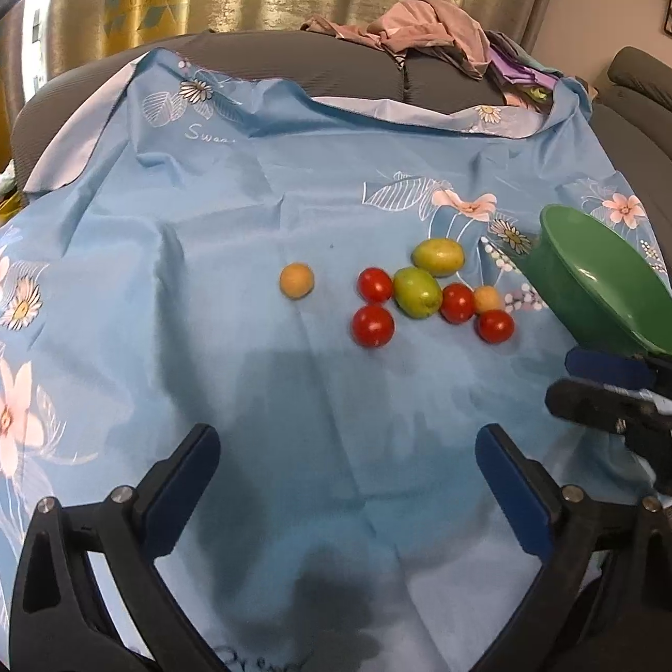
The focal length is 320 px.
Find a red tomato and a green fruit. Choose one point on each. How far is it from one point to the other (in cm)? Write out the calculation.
Red tomato: pixel (372, 325), depth ≈ 20.4 cm
Green fruit: pixel (418, 295), depth ≈ 22.3 cm
Gap in the image plane ≈ 4.1 cm
Depth gap = 22.3 − 20.4 = 1.9 cm
Straight-line distance = √(gap in the image plane² + depth gap²) = √(4.1² + 1.9²) = 4.5 cm
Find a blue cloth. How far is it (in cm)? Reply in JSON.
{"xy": [347, 537], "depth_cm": 13.0}
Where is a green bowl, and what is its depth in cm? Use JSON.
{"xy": [597, 304], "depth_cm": 19.4}
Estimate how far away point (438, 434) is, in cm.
18.5
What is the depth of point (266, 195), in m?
0.258
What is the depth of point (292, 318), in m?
0.221
